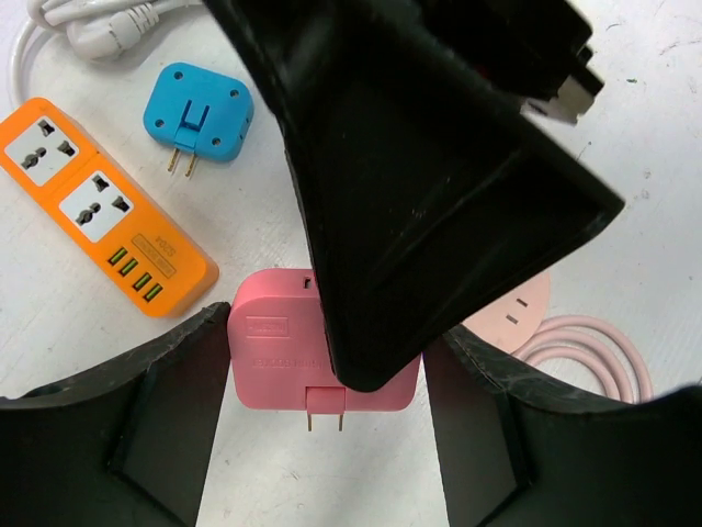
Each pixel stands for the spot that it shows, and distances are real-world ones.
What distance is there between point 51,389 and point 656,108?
408 millimetres

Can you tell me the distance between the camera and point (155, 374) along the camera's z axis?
0.09 meters

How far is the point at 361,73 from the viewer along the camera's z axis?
2.88 inches

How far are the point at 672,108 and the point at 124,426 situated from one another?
1.346ft

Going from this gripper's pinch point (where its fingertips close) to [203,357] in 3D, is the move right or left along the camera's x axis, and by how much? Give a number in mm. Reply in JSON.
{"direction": "left", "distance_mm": 33}

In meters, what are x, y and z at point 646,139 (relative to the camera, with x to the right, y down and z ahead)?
(0.229, -0.096, 0.321)

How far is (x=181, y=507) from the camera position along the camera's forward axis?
0.337ft

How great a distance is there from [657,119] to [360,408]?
331 millimetres

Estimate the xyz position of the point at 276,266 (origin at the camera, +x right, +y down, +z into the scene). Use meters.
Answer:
(-0.045, -0.001, 0.296)

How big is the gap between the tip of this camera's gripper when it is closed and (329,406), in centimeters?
3.2

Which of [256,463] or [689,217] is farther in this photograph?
[689,217]

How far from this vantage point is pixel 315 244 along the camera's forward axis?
0.09 meters

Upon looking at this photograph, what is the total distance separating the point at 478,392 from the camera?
0.274ft

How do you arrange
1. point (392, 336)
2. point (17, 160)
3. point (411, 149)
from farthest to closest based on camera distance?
point (17, 160) > point (392, 336) > point (411, 149)

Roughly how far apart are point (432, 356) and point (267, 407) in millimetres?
64

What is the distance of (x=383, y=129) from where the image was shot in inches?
3.15

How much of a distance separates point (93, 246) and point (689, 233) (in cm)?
41.1

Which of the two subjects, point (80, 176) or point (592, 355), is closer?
point (80, 176)

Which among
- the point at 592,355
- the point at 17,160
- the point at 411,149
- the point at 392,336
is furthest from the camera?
the point at 592,355

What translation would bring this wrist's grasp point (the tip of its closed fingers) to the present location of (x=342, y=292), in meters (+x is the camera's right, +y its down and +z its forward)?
(0.005, -0.011, -0.051)

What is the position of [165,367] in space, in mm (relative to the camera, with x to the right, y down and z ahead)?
(-39, 22, 93)

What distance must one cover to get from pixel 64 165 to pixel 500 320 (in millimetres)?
289

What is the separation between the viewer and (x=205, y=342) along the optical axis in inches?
4.72

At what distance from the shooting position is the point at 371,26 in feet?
0.21

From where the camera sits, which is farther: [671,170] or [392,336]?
[671,170]

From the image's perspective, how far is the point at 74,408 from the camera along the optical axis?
2.49 inches

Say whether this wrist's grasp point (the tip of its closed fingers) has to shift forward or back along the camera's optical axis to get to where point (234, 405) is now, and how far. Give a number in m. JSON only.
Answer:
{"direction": "forward", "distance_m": 0.135}
